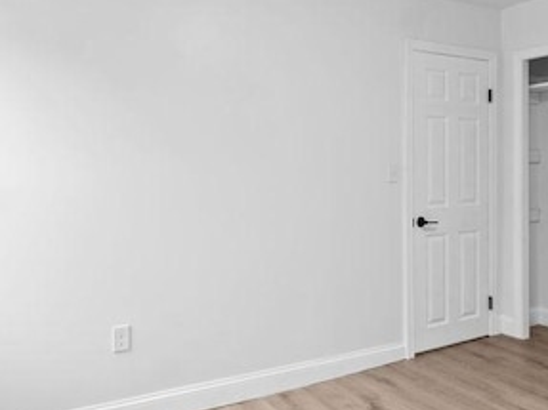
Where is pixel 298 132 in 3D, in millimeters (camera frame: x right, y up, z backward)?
(163, 435, -3519)

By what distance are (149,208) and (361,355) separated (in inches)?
65.6

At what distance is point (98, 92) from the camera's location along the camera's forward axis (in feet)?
9.79

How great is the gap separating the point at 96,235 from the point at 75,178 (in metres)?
0.30

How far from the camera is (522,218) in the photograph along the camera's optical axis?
4170 millimetres

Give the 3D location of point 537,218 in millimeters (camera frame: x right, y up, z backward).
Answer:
(2215, -115, -4642)

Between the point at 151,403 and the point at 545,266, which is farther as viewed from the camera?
the point at 545,266

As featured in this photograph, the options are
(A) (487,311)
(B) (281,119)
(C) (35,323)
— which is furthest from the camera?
(A) (487,311)

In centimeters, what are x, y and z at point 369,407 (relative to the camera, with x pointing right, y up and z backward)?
(53, -112, -313)

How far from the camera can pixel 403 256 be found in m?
3.88

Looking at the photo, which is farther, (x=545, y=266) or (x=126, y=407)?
(x=545, y=266)

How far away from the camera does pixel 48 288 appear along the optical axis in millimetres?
2893

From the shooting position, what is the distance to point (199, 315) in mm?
3235

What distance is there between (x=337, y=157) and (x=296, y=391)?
1.46m

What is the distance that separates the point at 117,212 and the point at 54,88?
2.16ft

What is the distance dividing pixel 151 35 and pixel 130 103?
379mm

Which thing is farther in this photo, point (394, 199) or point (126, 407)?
point (394, 199)

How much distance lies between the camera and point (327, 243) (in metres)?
3.62

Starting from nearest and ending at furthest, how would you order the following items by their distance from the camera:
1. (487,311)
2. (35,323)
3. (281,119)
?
1. (35,323)
2. (281,119)
3. (487,311)

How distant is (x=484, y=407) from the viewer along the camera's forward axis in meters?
3.04

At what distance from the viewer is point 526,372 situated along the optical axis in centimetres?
352

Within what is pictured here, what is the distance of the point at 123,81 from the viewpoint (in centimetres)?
304

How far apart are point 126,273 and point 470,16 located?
9.90 feet
